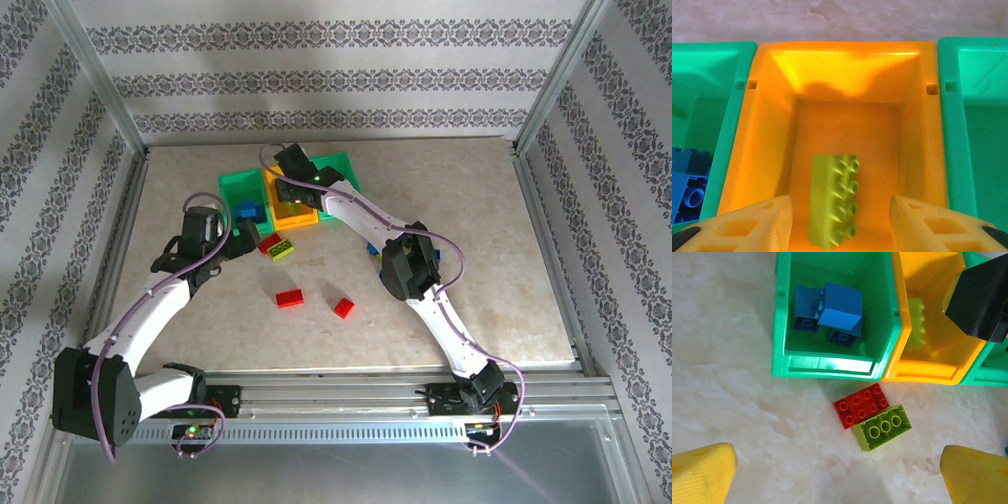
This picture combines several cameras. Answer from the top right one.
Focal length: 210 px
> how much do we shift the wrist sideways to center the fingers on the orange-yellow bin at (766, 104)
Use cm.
5.1 to the left
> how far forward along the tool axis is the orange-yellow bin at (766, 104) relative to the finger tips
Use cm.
6.6
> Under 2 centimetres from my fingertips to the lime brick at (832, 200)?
No
